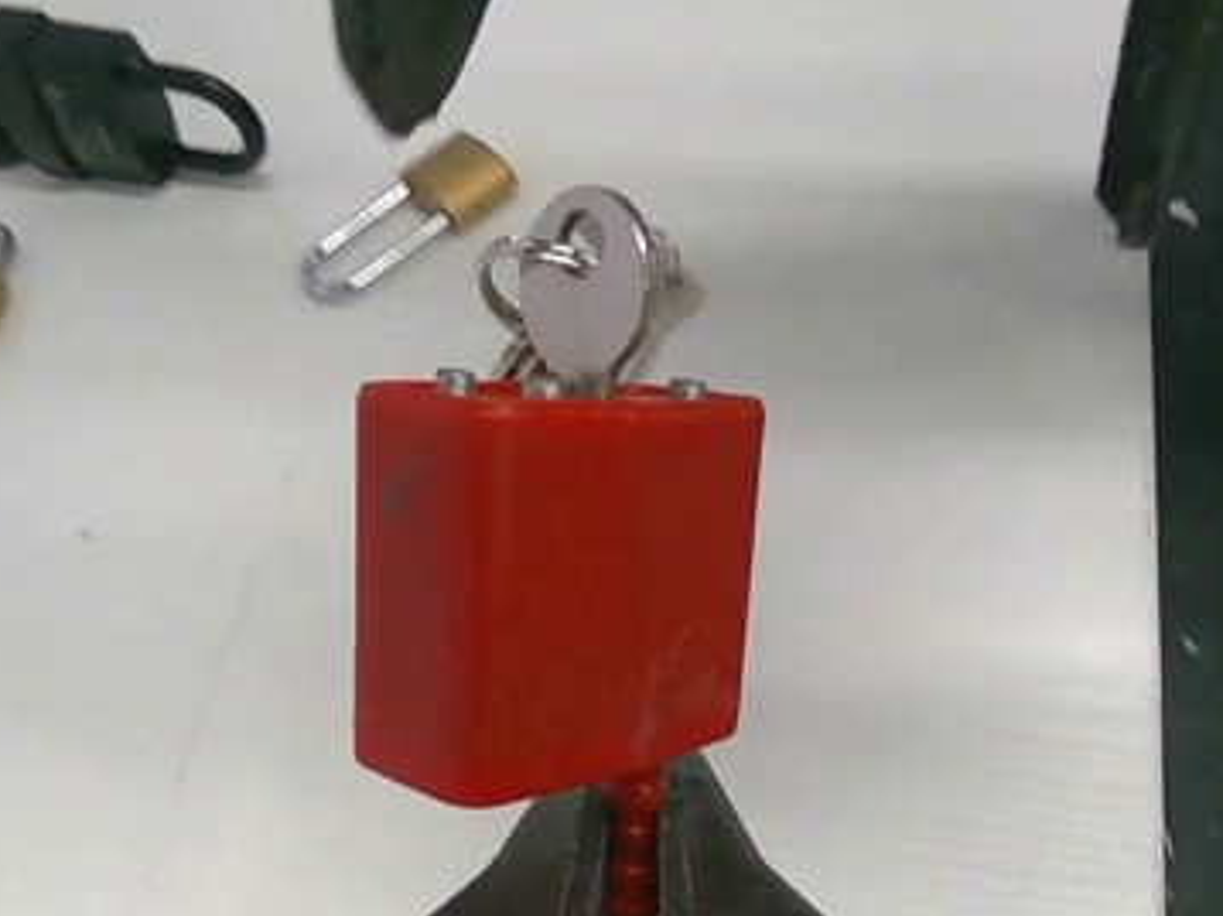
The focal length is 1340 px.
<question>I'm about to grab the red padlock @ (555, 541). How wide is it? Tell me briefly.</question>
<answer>It measures about 32 mm.</answer>
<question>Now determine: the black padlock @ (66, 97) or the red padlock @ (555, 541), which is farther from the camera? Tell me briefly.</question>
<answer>That would be the black padlock.</answer>
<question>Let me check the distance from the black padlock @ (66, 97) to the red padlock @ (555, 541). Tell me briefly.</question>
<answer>I'd say 403 mm.</answer>
